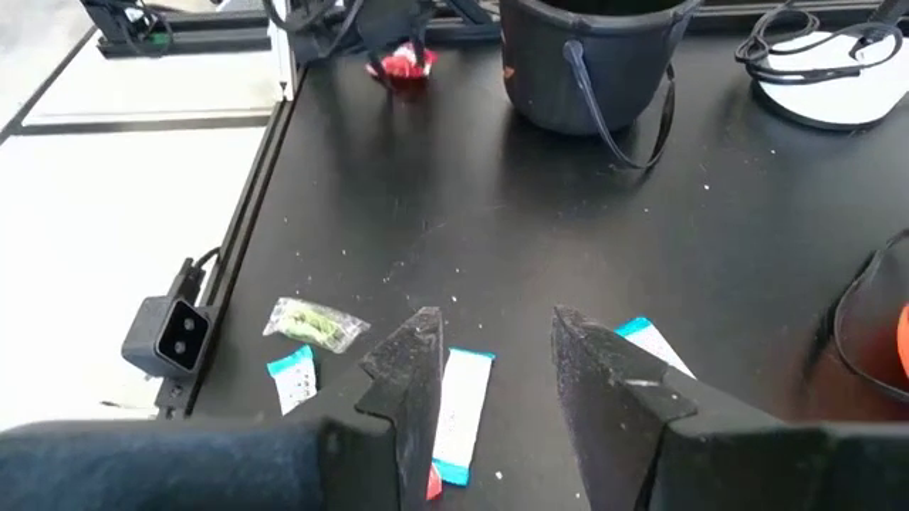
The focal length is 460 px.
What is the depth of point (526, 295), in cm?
35.9
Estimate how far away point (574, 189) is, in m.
0.421
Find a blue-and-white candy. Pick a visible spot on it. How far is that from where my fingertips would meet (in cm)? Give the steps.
Where the fingertips would meet: pixel (500, 331), depth ≈ 10.9 cm
Blue-and-white candy: pixel (462, 398), depth ≈ 30.4 cm
Forward = object depth - fingertip depth = 30.4 - 10.9 = 19.5 cm
Right of the fingertips ≈ -0.6 cm
Down from the fingertips ≈ 7.7 cm
Total distance = √(forward² + right² + down²) = √(19.5² + (-0.6)² + 7.7²) = 21.0 cm
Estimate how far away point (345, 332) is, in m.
0.344
